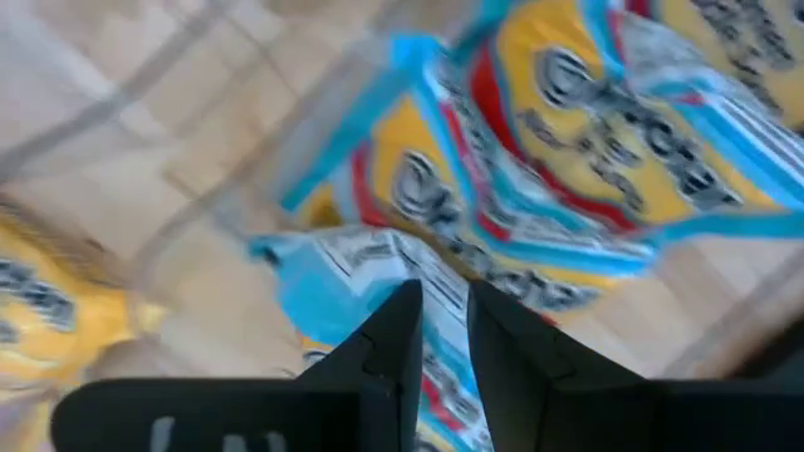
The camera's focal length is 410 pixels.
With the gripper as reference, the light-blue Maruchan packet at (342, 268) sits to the left.
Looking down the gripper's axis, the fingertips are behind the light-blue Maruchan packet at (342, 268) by 2.2 cm.
